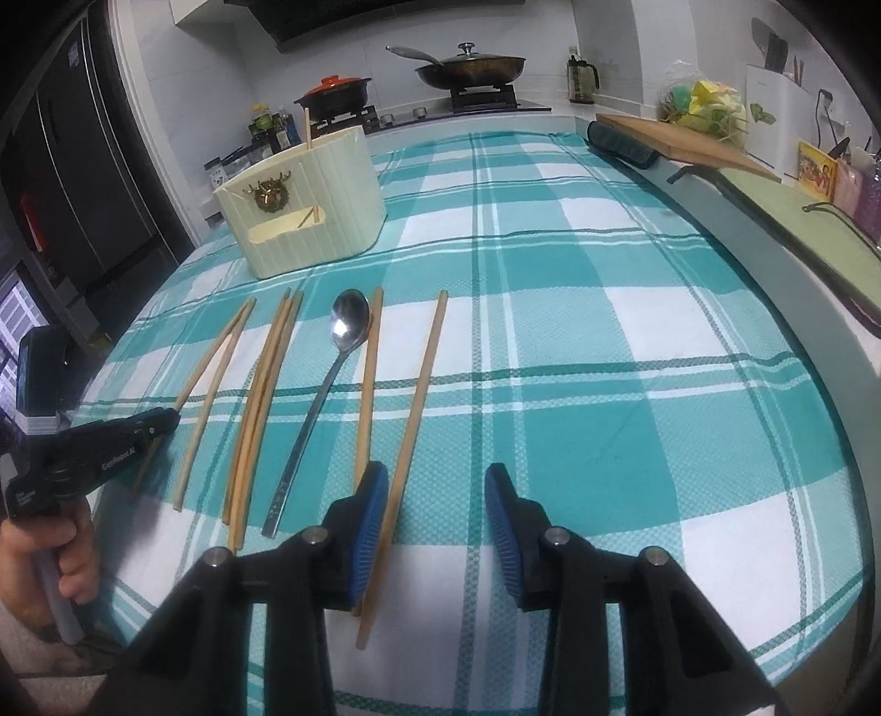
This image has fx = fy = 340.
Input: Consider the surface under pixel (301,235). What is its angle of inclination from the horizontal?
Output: 88 degrees
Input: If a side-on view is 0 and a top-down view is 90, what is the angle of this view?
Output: 46 degrees
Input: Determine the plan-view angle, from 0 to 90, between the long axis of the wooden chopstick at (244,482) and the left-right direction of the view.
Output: 70 degrees
